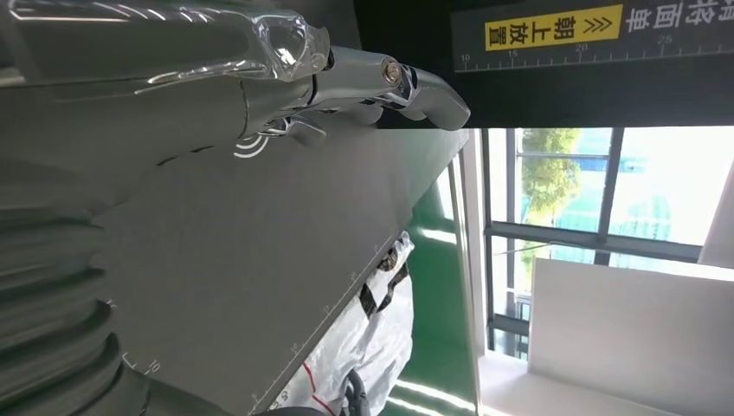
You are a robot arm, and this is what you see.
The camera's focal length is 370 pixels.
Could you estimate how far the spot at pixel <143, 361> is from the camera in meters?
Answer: 0.201 m
